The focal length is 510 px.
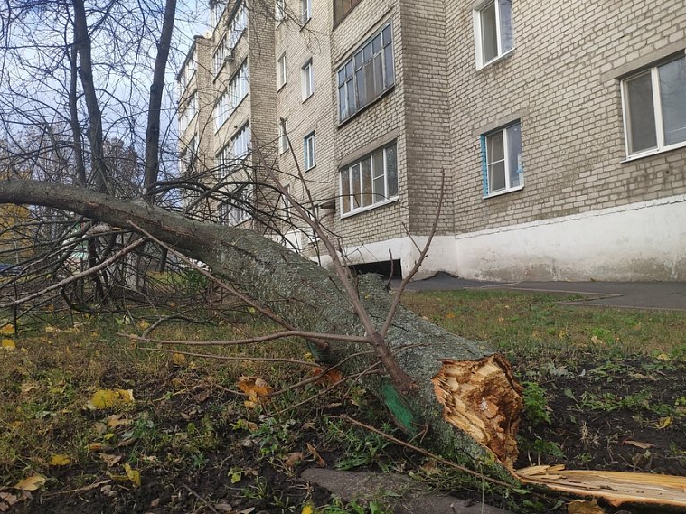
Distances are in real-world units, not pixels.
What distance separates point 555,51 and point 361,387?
8.38 m

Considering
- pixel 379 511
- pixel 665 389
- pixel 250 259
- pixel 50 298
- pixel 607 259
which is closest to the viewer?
pixel 379 511

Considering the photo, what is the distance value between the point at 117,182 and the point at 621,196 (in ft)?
22.7

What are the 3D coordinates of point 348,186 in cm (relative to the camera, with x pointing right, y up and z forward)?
(15, 193, 1409)

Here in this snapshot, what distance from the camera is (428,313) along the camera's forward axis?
5.76 metres

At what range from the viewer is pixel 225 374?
9.32 ft

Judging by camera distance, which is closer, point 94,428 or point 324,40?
point 94,428

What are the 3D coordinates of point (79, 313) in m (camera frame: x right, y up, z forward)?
(-2.47, -0.53, 4.81)

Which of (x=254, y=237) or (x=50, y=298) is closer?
(x=254, y=237)

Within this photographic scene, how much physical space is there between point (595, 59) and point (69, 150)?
7.59 meters

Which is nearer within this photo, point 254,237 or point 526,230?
point 254,237

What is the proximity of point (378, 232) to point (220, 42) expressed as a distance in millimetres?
6042

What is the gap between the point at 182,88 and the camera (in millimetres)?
7634

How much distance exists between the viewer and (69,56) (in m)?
6.16

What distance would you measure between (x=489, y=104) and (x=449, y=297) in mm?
4615

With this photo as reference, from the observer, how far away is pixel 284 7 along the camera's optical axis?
7.80 m

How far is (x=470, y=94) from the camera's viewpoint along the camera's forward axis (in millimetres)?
10712

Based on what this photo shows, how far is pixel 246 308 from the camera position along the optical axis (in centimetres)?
465

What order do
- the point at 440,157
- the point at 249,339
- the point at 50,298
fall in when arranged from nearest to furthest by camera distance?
the point at 249,339, the point at 50,298, the point at 440,157

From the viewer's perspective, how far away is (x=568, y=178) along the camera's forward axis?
855 centimetres

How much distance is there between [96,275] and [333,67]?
11541 mm

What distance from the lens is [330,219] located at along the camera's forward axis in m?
15.2

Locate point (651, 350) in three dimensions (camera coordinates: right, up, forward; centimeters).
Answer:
(205, -62, 342)
